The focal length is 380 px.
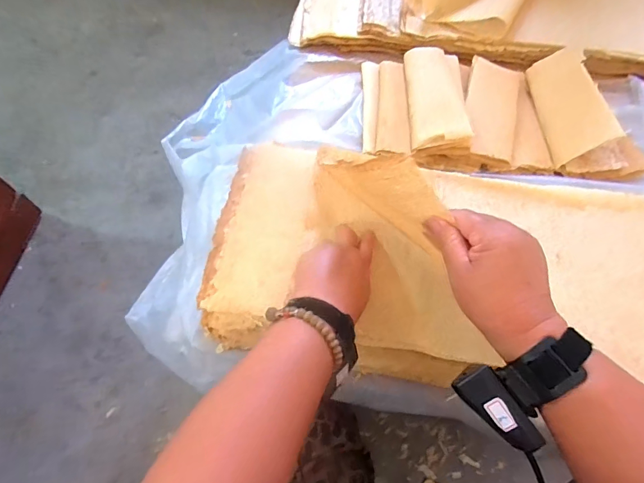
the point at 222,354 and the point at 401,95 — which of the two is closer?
the point at 222,354

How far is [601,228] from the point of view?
0.53 metres

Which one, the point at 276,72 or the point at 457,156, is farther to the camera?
the point at 276,72

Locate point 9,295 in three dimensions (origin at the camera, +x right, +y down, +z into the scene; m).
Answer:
(-0.889, 0.153, 1.086)

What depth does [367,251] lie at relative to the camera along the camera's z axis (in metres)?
0.47

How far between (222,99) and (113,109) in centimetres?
77.7

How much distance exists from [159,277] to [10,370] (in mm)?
636

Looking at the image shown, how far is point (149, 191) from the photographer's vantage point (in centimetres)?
123.5

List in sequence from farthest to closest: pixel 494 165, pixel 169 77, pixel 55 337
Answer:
1. pixel 169 77
2. pixel 55 337
3. pixel 494 165

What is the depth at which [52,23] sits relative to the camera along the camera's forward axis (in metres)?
1.67

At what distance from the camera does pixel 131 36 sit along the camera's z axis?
5.007 ft

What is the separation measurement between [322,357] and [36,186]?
1.35 metres

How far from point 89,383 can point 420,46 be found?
3.656 ft

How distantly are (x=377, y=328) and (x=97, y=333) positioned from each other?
89.6 cm

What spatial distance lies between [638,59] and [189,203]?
94.8 cm

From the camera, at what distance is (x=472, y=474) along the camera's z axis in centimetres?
88.9

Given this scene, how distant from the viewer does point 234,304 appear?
0.47 metres

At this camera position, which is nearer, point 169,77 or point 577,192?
point 577,192

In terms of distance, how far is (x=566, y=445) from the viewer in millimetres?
288

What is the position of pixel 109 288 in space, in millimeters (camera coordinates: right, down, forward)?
(-599, 134, 1075)

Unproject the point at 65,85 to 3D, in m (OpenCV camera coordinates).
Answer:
(-0.994, -0.604, 1.480)

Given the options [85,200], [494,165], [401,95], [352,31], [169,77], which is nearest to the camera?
[494,165]

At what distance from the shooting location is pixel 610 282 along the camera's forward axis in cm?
49.1
